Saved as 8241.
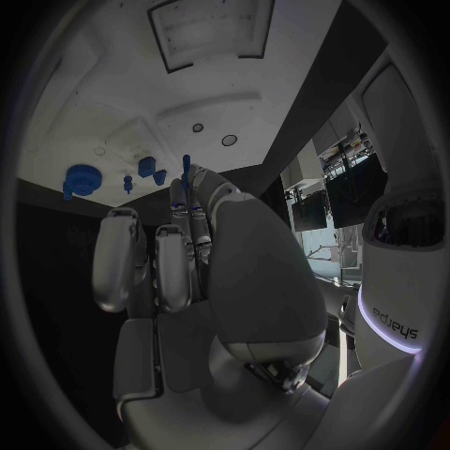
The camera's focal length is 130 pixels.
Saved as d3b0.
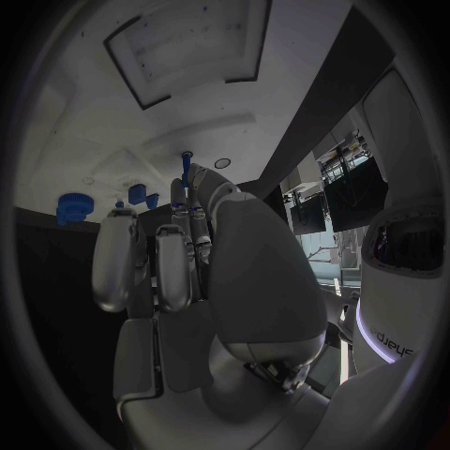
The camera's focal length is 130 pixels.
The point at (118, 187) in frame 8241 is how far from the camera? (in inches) 7.2
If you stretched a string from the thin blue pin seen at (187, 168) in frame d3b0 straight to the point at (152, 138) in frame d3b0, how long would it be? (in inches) 1.6
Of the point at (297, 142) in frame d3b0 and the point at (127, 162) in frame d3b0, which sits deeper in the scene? point at (297, 142) in frame d3b0
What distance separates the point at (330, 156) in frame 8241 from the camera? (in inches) 32.3
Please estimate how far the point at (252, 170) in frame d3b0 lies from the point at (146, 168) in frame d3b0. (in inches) 6.7
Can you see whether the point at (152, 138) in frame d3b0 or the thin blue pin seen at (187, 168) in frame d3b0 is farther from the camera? thin blue pin seen at (187, 168) in frame d3b0
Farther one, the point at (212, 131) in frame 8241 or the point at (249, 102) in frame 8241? point at (212, 131) in frame 8241
